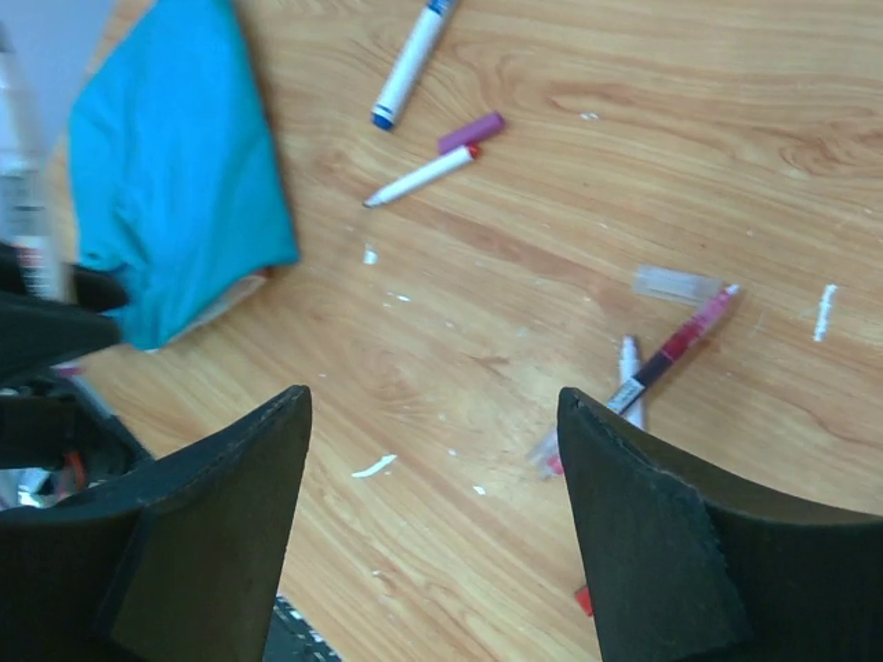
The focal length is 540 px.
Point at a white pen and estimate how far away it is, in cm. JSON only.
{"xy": [464, 155], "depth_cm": 32.6}
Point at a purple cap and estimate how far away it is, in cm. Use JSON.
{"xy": [486, 127], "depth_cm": 32.2}
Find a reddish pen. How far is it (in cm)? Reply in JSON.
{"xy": [547, 458], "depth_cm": 28.2}
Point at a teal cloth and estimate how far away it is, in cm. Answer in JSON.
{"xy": [182, 210], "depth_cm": 43.0}
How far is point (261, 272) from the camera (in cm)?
39.4
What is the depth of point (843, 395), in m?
0.226
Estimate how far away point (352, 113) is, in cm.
38.9
